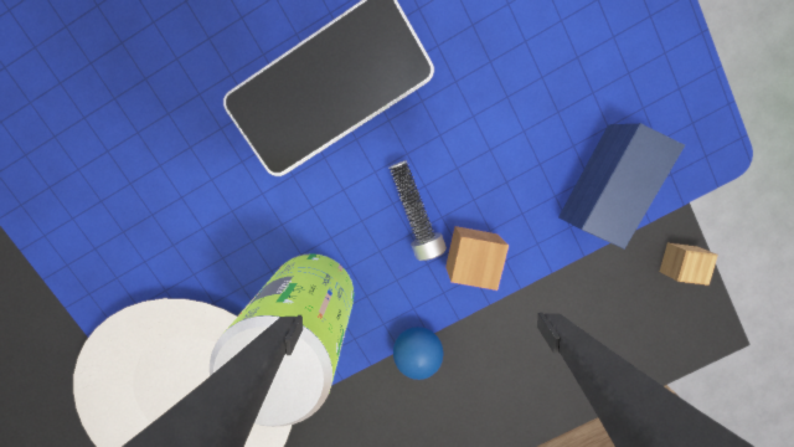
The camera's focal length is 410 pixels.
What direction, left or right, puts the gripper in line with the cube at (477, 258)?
Right.
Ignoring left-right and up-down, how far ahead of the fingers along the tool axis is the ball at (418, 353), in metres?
0.130 m.
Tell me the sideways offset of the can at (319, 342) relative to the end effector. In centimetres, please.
Left 5.0 cm.
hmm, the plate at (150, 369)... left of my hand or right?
Left.
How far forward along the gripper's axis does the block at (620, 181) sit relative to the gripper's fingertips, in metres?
0.132 m.
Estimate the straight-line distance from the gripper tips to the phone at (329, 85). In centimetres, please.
20.1 cm.
